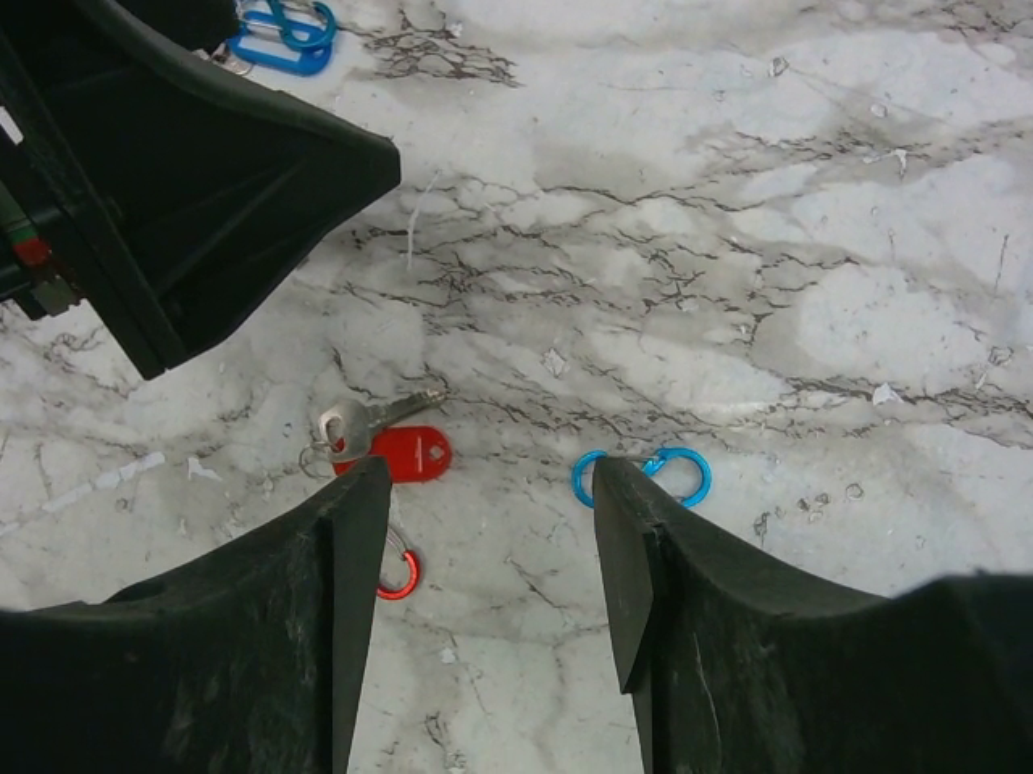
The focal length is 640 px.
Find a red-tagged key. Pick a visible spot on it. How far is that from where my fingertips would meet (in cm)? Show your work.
Where the fingertips would meet: at (490, 468), depth ≈ 14.9 cm
Red-tagged key: at (417, 452), depth ≈ 25.4 cm
Forward = object depth − fingertip depth = 25.4 − 14.9 = 10.5 cm
Right of the fingertips ≈ -3.4 cm
Down from the fingertips ≈ 0.7 cm
Total distance = √(forward² + right² + down²) = √(10.5² + (-3.4)² + 0.7²) = 11.1 cm
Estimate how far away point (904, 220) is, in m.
0.237
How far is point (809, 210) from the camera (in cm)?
24.2
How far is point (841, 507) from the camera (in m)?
0.234
